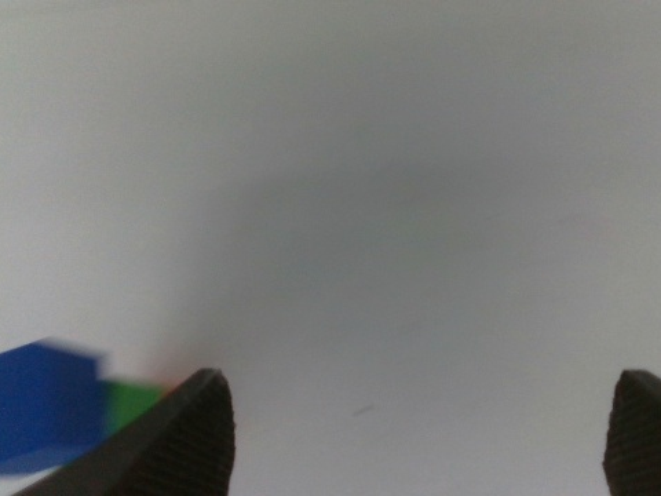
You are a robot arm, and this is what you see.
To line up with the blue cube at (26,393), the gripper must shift left.
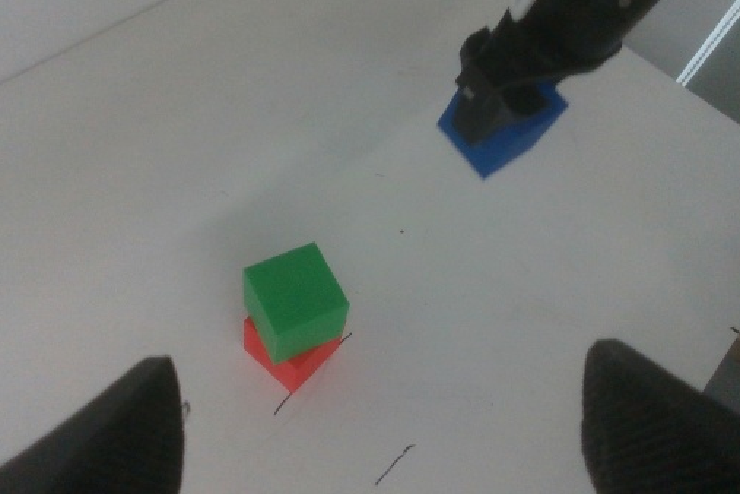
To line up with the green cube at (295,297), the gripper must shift left.
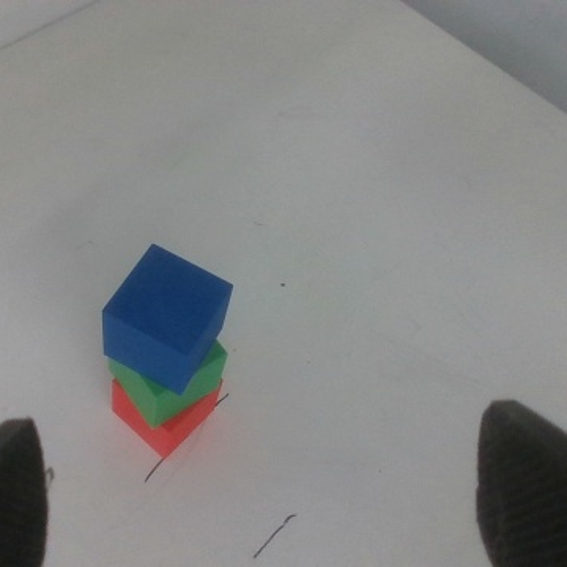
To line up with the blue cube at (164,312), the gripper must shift left.
